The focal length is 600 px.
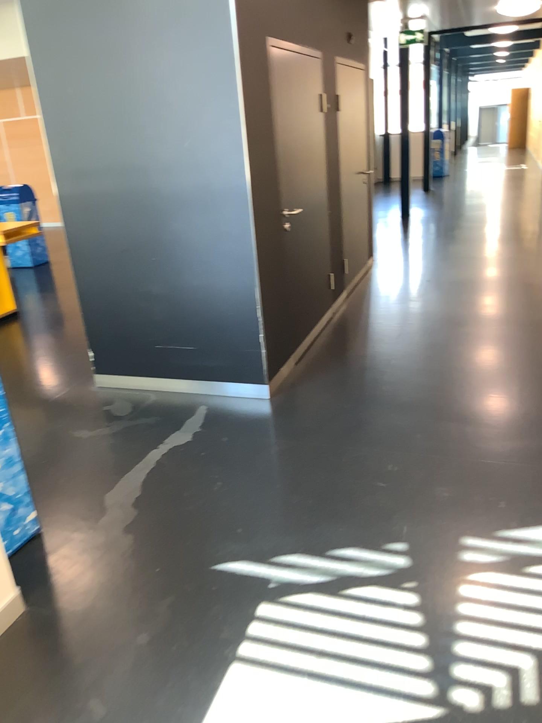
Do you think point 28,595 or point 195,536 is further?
point 195,536

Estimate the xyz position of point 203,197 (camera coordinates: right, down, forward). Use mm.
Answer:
(-360, -842, 3238)

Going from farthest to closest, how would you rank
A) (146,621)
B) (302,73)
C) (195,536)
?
1. (302,73)
2. (195,536)
3. (146,621)

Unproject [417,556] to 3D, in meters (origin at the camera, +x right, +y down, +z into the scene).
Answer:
(0.55, 0.75, 2.21)

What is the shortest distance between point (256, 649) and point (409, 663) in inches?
18.4

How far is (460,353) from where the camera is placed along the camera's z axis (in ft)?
13.1

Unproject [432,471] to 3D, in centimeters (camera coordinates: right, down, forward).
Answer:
(74, 54, 274)

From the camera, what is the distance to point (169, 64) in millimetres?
3037

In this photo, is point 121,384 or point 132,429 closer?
point 132,429

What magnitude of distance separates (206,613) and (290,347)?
2421mm

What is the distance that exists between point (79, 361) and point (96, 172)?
5.21 ft

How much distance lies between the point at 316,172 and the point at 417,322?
144cm

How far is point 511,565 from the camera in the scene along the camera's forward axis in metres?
2.14

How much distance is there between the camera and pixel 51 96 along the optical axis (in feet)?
10.8

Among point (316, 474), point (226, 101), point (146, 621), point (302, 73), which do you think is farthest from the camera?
point (302, 73)

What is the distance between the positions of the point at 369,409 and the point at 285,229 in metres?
1.43

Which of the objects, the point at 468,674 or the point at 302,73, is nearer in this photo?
the point at 468,674

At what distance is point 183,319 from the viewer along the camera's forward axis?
3.56 m

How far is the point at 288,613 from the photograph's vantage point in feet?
6.60

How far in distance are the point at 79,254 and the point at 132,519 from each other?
5.77 feet

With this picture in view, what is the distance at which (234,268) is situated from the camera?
3.34m

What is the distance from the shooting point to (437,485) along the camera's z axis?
2.63m

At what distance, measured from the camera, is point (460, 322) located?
454cm
